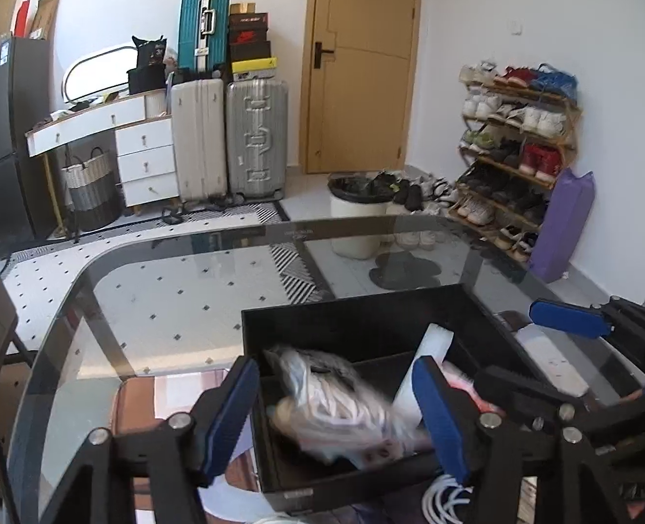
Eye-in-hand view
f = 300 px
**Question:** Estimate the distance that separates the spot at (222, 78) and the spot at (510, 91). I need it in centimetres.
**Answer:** 153.1cm

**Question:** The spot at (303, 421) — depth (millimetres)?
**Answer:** 148mm

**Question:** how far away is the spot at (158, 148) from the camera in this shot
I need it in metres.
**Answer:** 1.422m

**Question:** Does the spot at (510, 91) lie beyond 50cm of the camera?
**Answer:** yep

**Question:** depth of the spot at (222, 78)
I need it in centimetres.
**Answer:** 139.1cm

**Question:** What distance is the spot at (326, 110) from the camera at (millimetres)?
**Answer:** 2072mm

